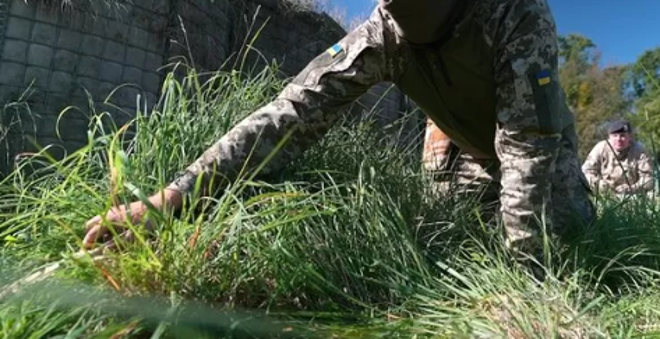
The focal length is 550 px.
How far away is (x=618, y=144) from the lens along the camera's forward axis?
15.5ft

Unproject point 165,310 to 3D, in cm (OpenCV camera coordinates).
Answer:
(-30, 26, 106)

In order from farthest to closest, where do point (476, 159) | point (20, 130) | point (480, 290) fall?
1. point (20, 130)
2. point (476, 159)
3. point (480, 290)

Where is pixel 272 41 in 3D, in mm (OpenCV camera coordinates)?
(-519, -1201, 5230)

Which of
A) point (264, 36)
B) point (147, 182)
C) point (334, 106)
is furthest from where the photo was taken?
point (264, 36)

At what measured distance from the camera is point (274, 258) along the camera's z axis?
1389 mm

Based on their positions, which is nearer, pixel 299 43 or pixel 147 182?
pixel 147 182

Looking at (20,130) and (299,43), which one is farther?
(299,43)

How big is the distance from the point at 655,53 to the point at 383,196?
96.3 ft

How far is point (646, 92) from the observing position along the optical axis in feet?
64.4

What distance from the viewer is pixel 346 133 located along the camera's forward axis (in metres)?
2.40

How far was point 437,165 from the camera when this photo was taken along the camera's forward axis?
2.75 m

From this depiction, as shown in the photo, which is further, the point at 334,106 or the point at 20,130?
the point at 20,130

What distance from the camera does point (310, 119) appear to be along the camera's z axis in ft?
6.47

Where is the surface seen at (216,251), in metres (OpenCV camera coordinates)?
(-0.26, 0.19, 1.32)

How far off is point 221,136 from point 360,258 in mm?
725

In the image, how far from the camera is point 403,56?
227 cm

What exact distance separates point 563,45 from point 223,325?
32979 mm

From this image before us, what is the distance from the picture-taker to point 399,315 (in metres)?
1.40

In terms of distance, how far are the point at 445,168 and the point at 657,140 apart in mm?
970

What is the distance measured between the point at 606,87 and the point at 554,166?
25800 millimetres

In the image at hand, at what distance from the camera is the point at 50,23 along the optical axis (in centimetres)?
343

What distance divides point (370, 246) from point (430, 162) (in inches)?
47.7
